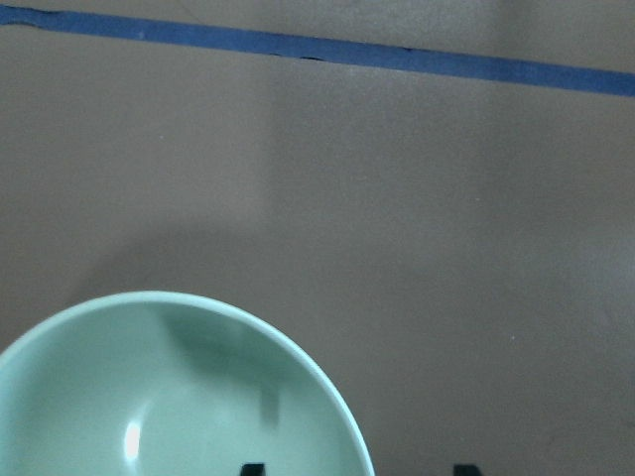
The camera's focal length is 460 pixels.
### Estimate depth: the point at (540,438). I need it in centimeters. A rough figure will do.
19

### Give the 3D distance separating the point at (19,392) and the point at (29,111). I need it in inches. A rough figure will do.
5

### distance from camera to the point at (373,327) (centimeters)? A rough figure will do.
19

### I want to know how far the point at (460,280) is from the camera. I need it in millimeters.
190

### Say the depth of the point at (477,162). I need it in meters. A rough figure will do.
0.19

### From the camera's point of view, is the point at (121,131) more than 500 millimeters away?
No

